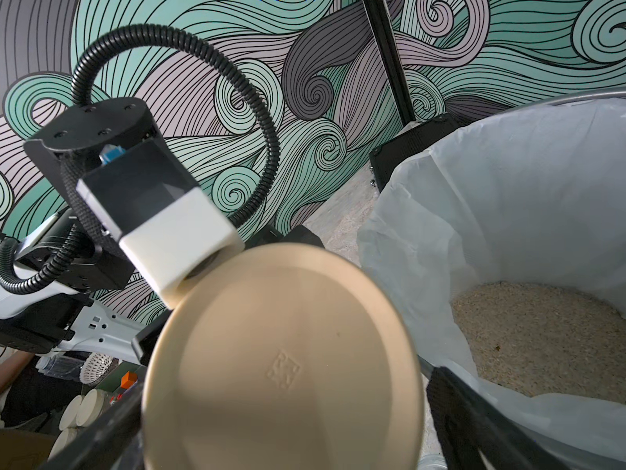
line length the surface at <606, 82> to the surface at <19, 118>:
38.7 inches
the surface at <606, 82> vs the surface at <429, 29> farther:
the surface at <429, 29>
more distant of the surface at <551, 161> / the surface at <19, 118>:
the surface at <19, 118>
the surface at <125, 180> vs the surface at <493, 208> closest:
the surface at <125, 180>
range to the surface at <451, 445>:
3.5 inches
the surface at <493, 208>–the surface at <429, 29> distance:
18.8 inches
